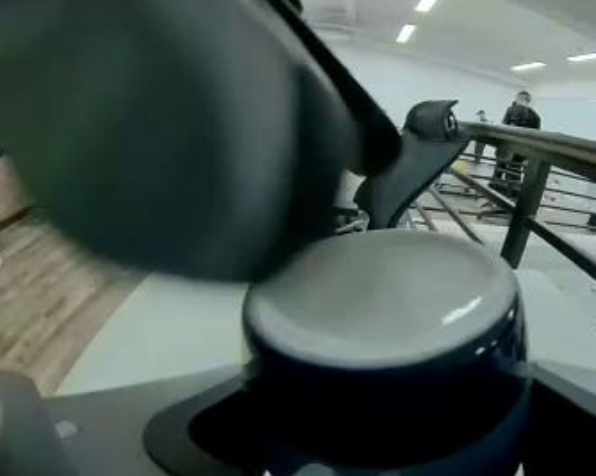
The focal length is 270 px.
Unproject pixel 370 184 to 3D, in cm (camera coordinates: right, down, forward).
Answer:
(33.2, -25.8, 124.3)

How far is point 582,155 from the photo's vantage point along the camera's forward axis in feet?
1.02

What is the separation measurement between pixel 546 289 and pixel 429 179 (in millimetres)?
636

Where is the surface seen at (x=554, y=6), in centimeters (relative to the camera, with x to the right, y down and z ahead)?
(186.7, -199.6, 109.3)

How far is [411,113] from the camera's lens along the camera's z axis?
43.30 inches

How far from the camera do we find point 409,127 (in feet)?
3.72

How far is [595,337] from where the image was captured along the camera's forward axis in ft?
0.63

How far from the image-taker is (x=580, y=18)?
3.371ft

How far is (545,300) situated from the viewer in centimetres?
27.3

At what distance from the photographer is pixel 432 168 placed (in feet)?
2.80

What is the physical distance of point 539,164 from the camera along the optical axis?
0.47 metres

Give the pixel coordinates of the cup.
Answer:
(386, 385)
